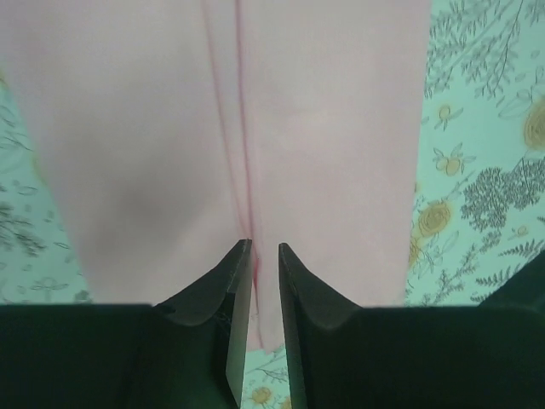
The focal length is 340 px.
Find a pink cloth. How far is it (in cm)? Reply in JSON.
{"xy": [196, 125], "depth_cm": 19.6}
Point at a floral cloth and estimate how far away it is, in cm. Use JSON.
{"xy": [479, 216], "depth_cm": 26.6}
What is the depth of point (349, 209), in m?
0.242
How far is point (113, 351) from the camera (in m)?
0.031
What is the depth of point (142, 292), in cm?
23.7
